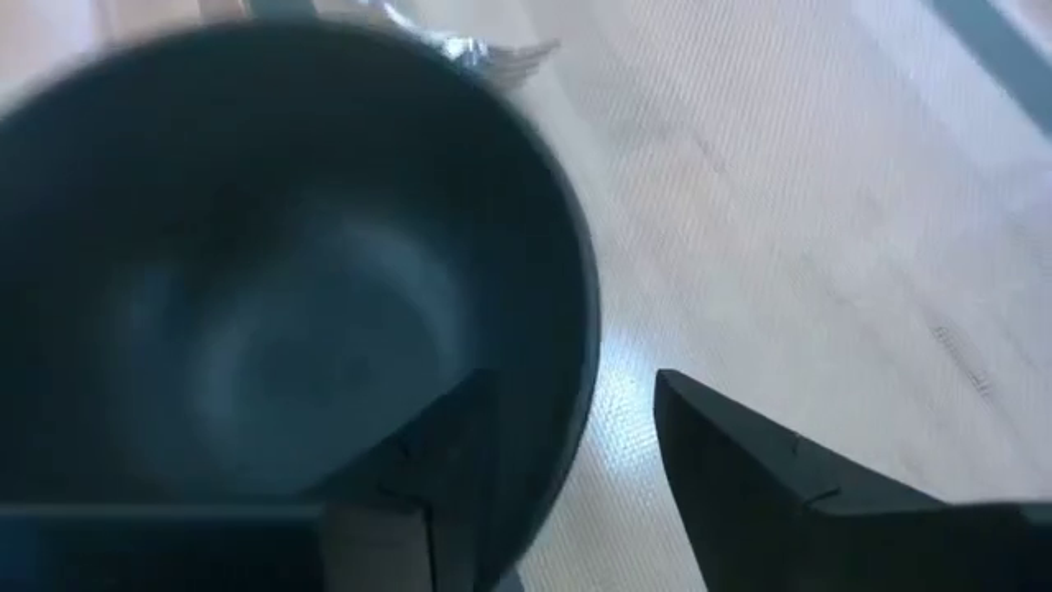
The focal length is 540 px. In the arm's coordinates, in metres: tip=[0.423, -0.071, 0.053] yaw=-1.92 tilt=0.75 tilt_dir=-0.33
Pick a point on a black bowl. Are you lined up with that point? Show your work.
Black bowl: at (293, 237)
Where the gripper would land if lowered vertically: (563, 434)
Gap right in the picture ≈ -0.077 m
Gap up in the picture ≈ 0.048 m
Picture right, in the arm's axes = (cos(yaw), sin(yaw)) = (cos(-1.92), sin(-1.92)) = (-0.342, -0.940)
Picture up, in the arm's axes = (-sin(yaw), cos(yaw)) = (0.940, -0.342)
Move = gap right × picture right + gap up × picture up = -0.077 × (-0.342, -0.940) + 0.048 × (0.940, -0.342) = (0.071, 0.056) m
New position = tip + move = (0.423, -0.071) + (0.071, 0.056) = (0.494, -0.015) m
Distance to move = √(0.071² + 0.056²) = 0.090 m
Lined up (within 0.02 m)? 0.090 ≥ 0.02, so no
